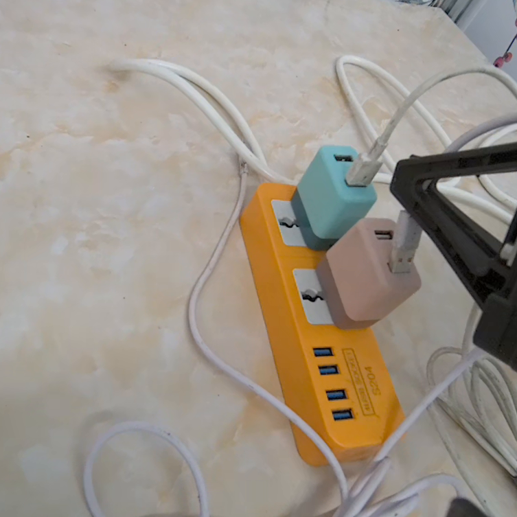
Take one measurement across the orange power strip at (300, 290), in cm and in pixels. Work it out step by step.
Actual span ≈ 15.5 cm
Edge pixels: (260, 185), (364, 458)
Apparent span = sqrt((364 - 260)^2 + (458 - 185)^2) = 292 px
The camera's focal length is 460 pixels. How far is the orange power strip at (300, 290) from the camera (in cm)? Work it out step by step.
Depth = focal length * actual span / apparent span = 460 * 15.5 / 292 = 24.4 cm
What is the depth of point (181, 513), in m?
0.21
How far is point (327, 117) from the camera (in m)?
0.42
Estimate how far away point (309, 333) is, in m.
0.24
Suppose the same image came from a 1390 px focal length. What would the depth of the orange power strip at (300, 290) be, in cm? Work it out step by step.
Depth = focal length * actual span / apparent span = 1390 * 15.5 / 292 = 73.8 cm
